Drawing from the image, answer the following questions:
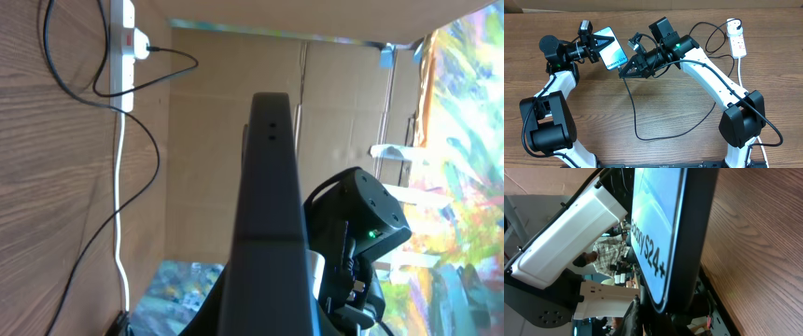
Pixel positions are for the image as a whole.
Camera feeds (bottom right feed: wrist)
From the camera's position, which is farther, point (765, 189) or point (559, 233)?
point (765, 189)

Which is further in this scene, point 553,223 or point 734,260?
point 734,260

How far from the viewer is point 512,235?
10.928 ft

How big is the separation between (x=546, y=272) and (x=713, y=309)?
1.280 ft

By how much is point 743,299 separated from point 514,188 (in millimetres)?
882

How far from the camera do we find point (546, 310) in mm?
237

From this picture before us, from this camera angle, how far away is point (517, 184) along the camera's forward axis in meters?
0.599

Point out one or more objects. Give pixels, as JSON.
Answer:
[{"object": "phone", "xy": [659, 227]}]

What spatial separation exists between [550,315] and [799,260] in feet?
1.318

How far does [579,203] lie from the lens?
0.191 metres

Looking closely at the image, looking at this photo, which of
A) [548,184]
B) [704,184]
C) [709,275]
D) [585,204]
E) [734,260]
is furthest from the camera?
[548,184]

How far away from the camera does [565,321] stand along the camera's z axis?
0.845ft

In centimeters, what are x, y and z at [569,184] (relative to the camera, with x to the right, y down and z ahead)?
(-35.2, -27.9, 63.4)

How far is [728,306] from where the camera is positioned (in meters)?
0.399

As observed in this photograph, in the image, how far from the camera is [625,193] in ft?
0.624

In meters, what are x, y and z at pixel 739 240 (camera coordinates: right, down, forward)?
(0.194, -0.026, 0.352)

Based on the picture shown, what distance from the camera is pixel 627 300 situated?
0.312 m

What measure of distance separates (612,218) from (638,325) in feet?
0.540
